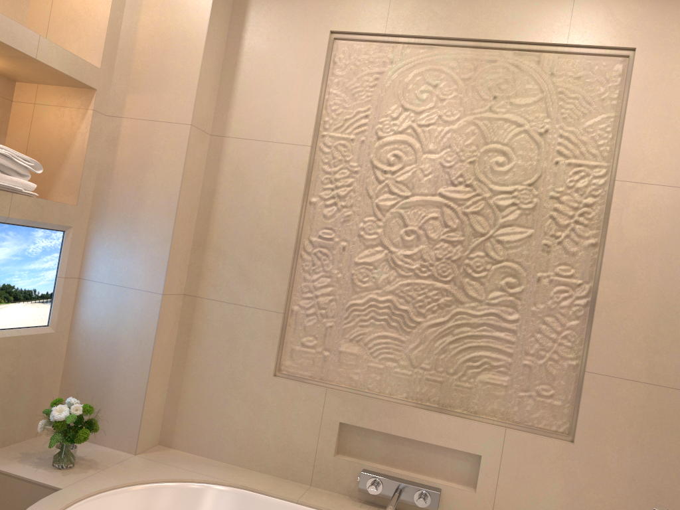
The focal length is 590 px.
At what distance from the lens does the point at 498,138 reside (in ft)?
6.82

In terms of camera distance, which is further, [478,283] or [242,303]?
[242,303]

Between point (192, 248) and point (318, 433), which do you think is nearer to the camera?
point (318, 433)

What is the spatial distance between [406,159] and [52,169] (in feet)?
4.42

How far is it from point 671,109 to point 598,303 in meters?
0.67

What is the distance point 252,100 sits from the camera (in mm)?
2298

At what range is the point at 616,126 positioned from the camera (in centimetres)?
198

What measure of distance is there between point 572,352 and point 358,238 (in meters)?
0.84

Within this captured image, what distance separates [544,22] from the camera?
2.03 meters

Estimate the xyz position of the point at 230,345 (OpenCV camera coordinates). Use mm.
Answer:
(-420, 348, 2263)

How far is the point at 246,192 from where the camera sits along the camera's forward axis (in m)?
2.28

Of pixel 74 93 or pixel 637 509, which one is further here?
pixel 74 93

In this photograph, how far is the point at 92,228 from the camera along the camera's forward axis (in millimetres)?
2274

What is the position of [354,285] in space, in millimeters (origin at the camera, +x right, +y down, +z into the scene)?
(53, 114, 2178)

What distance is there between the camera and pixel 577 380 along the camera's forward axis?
77.4 inches

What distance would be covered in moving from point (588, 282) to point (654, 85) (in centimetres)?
68

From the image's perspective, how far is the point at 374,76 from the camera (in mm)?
2206

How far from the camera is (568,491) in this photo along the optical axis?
1.93m

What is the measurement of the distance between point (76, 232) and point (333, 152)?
1.02 metres

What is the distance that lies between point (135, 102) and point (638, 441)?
84.2 inches

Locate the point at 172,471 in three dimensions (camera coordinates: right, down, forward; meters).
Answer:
(-0.59, 0.76, 2.07)
